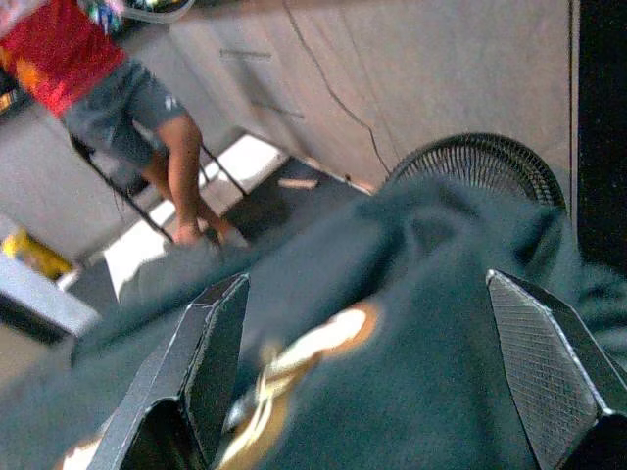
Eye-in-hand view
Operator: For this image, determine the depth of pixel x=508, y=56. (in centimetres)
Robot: The depth of pixel x=508, y=56 is 62 cm.
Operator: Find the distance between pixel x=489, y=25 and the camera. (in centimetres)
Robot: Pixel x=489, y=25 is at a depth of 60 cm.
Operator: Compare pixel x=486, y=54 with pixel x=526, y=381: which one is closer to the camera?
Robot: Between pixel x=486, y=54 and pixel x=526, y=381, the one that comes first in depth is pixel x=526, y=381.
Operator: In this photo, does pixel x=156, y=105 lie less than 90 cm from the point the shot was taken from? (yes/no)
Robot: No
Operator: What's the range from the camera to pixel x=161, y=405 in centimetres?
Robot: Pixel x=161, y=405 has a depth from the camera of 7 cm.
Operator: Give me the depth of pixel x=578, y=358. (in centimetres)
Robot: Relative to the camera, pixel x=578, y=358 sits at a depth of 7 cm.
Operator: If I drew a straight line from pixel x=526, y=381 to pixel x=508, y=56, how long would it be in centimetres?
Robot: In the real scene, pixel x=526, y=381 and pixel x=508, y=56 are separated by 66 cm, point to point.
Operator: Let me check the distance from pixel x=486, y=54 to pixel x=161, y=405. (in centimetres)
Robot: The estimated distance from pixel x=161, y=405 to pixel x=486, y=54 is 72 cm.
